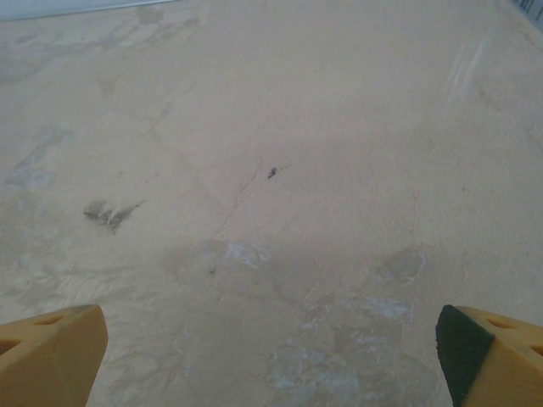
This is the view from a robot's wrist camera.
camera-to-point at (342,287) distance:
16 cm
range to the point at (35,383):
7 cm
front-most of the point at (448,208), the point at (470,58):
The point at (448,208)
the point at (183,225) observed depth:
18 cm
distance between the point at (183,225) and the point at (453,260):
14 cm
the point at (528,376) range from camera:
6 cm
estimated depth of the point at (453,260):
16 cm
